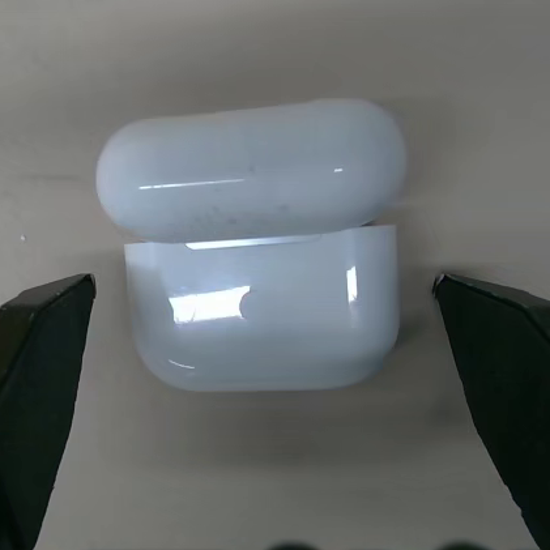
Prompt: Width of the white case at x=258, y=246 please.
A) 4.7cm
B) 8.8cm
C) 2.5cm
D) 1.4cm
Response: A)

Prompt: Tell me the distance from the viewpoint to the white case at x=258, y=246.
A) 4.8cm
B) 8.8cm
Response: B)

